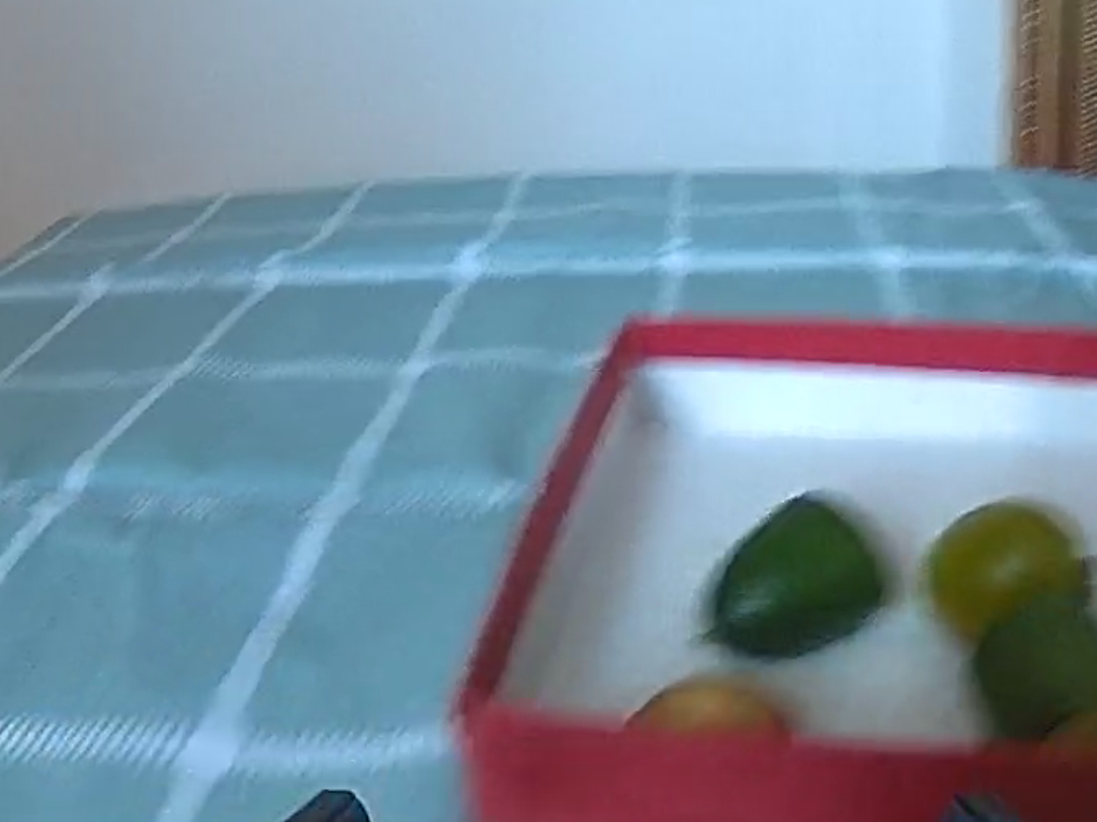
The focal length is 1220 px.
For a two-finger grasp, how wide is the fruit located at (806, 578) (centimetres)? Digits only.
3.7
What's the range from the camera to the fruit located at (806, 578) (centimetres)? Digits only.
24.9
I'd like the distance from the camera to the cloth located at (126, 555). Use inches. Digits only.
12.2
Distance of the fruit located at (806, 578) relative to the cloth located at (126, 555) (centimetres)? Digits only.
18.7
